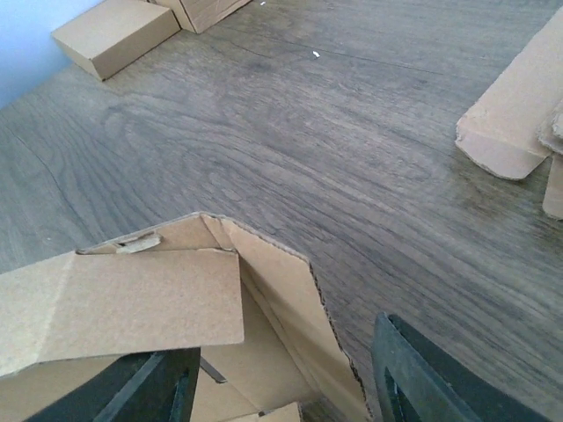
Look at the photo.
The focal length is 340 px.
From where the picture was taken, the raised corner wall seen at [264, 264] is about 86 mm away.
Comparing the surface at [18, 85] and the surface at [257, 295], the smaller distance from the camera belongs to the surface at [257, 295].
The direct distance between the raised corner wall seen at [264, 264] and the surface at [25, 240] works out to 317 mm.
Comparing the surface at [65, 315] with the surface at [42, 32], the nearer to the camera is the surface at [65, 315].
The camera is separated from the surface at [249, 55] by 398 mm.
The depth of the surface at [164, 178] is 305 mm.
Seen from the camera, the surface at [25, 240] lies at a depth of 307 mm.
